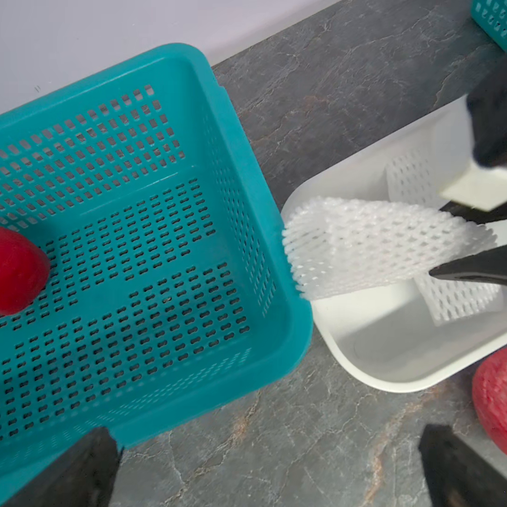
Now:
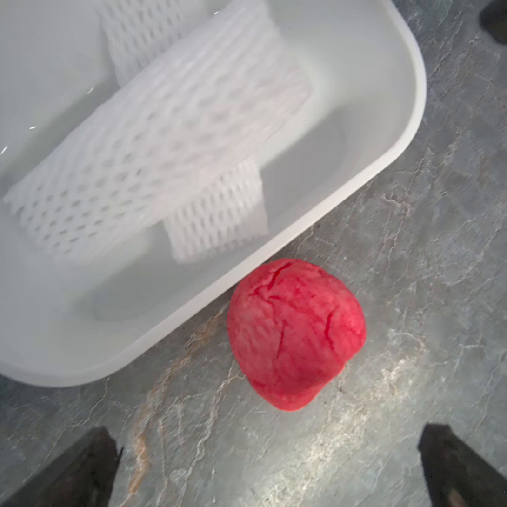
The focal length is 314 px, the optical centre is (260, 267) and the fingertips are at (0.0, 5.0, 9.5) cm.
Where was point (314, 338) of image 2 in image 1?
out of view
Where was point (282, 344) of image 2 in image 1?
out of view
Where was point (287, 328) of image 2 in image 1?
out of view
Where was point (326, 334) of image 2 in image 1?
out of view
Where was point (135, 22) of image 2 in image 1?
[410, 170]
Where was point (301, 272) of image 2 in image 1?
out of view
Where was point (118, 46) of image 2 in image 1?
[396, 182]
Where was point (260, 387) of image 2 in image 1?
out of view
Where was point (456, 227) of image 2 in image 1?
out of view
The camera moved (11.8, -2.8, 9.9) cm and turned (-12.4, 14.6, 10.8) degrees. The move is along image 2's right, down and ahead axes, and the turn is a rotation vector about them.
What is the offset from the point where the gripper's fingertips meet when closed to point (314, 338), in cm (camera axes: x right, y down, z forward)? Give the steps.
Match in image 1: out of view, so can't triangulate
Depth by eye: about 13.4 cm
Right of the camera = (x - centre x) * depth / focal length = (314 - 260) * 13.4 / 314 = 2.3 cm
Down from the camera = (y - centre y) * depth / focal length = (338 - 267) * 13.4 / 314 = 3.0 cm
Offset = (right, down, depth) - fingertips = (2.3, 3.0, 13.4) - (0.0, 5.0, 9.5) = (2.3, -2.0, 3.9) cm
Between the fingers? no
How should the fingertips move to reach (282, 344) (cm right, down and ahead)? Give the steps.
Match in image 1: out of view, so can't triangulate
Depth by eye: about 13.6 cm
Right of the camera: about 1.0 cm
Down from the camera: about 3.1 cm
Offset = (right, down, depth) - fingertips = (1.0, 3.1, 13.6) - (0.0, 5.0, 9.5) = (1.0, -1.9, 4.1) cm
Between the fingers? no
